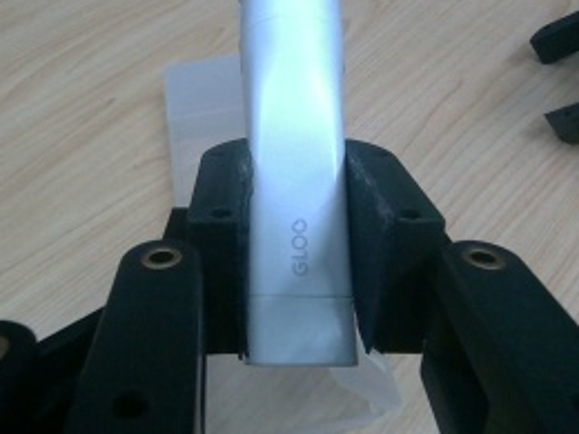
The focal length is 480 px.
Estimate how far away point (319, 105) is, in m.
0.105
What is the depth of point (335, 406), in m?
0.196
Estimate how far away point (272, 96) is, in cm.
10.6
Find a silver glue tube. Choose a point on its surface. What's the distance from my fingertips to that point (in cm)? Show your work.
Where the fingertips would meet: pixel (293, 194), depth ≈ 11.2 cm
Silver glue tube: pixel (295, 123), depth ≈ 10.3 cm
Forward = object depth - fingertip depth = 10.3 - 11.2 = -0.9 cm
Right of the fingertips ≈ 0.0 cm
Down from the fingertips ≈ -1.6 cm
Straight-line distance = √(forward² + right² + down²) = √((-0.9)² + 0.0² + (-1.6)²) = 1.8 cm
